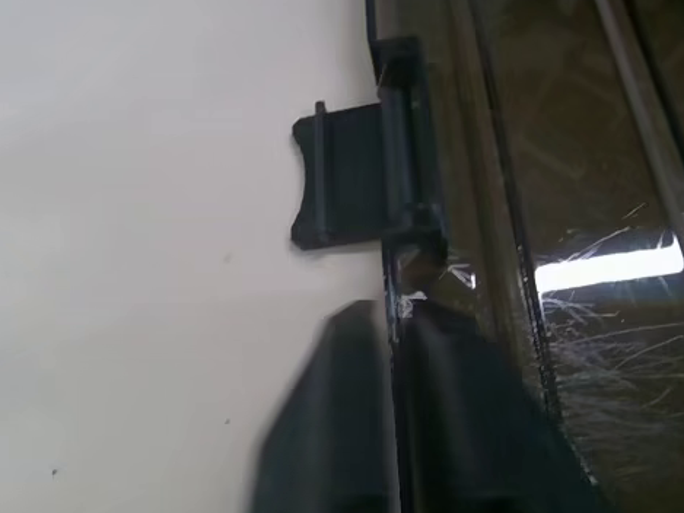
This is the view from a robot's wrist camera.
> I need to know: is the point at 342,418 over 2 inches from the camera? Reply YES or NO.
YES
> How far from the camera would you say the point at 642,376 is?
3.7 inches
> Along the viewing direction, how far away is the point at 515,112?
4.6 inches
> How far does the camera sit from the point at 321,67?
5.4 inches
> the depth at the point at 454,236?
4.3 inches
